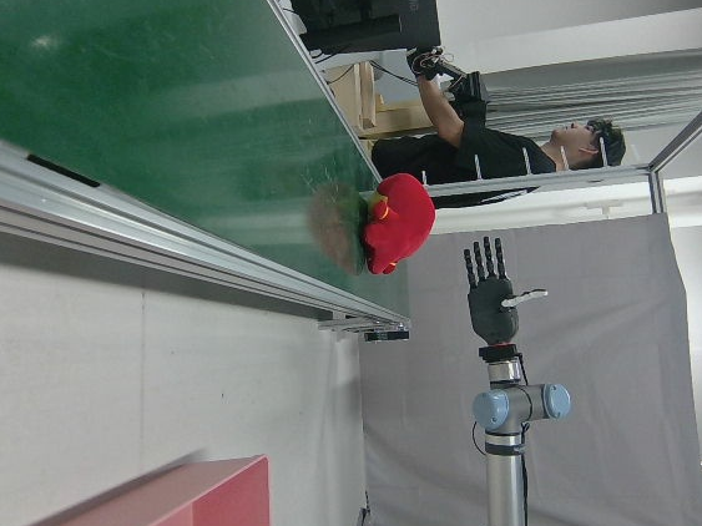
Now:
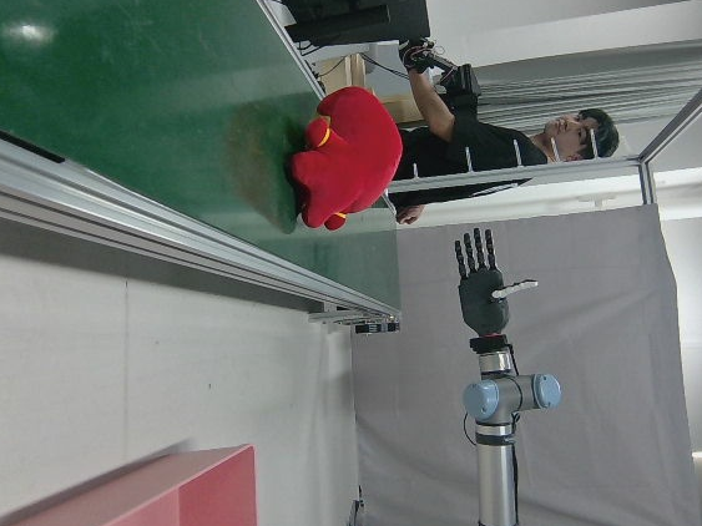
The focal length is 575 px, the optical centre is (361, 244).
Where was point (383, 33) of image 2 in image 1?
[393, 41]
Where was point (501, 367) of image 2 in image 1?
[511, 376]
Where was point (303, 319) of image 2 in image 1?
[313, 327]
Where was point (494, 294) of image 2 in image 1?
[503, 303]
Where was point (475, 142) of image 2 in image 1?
[485, 150]
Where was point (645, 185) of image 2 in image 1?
[655, 194]
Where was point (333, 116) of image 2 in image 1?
moved
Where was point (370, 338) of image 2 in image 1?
[379, 345]
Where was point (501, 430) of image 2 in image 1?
[511, 440]
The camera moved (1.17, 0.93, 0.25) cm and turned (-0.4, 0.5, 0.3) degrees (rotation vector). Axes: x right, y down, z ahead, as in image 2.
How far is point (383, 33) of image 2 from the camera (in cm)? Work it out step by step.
Match in image 1: (393, 41)
Lens distortion: small
With the camera's turn undone = (393, 41) rotated by (0.4, -0.5, -0.3) degrees = (387, 36)
Shift in x = 387 - 383 = 4 px, too small to triangulate
Depth: about 147.3 cm
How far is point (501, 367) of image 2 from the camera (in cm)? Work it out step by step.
Match in image 1: (511, 376)
Lens distortion: small
With the camera's turn undone = (511, 376) rotated by (0.4, -0.5, -0.3) degrees = (506, 371)
Shift in x = 506 - 501 = 5 px, too small to triangulate
Depth: about 134.4 cm
